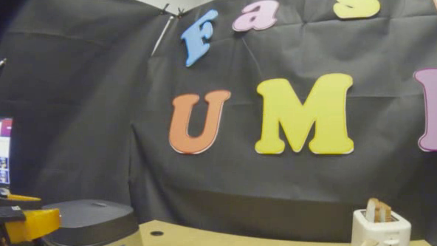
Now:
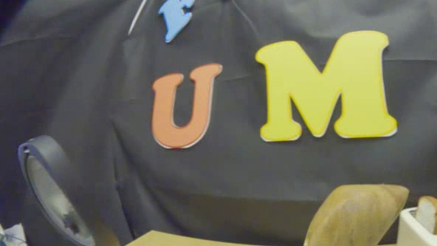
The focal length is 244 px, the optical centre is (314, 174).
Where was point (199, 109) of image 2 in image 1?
[210, 125]
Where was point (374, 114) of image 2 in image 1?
[338, 137]
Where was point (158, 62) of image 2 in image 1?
[178, 82]
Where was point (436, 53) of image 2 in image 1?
[390, 90]
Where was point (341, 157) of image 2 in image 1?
[312, 168]
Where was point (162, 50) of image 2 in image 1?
[182, 72]
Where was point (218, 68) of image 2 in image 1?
[228, 94]
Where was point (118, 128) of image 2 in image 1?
[138, 132]
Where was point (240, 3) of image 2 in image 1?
[248, 42]
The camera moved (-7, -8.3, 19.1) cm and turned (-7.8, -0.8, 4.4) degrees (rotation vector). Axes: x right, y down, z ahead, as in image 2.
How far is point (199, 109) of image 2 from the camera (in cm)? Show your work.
Same point in image 1: (210, 125)
Lens distortion: too large to triangulate
Depth ~ 67.8 cm
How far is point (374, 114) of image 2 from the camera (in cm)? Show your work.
Same point in image 1: (338, 137)
Lens distortion: too large to triangulate
Depth ~ 53.9 cm
